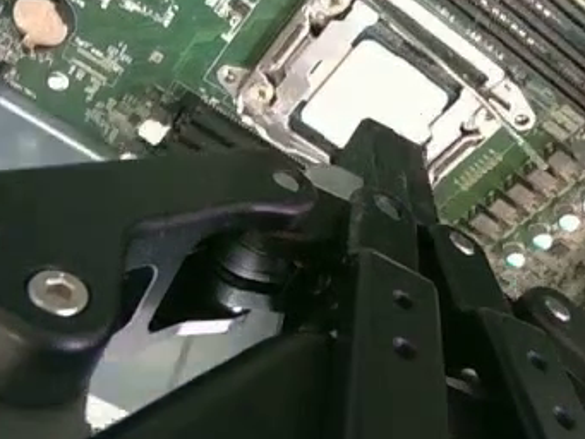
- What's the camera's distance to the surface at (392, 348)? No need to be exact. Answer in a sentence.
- I'd estimate 3 inches.
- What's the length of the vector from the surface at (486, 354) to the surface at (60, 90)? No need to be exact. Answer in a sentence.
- The distance is about 9 inches.
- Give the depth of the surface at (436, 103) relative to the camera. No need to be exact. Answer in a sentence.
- That's 9 inches.
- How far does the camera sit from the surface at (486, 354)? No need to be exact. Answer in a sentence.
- The depth is 4 inches.
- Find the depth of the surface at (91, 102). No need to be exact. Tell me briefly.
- About 11 inches.
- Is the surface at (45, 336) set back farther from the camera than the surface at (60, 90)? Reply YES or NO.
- NO.
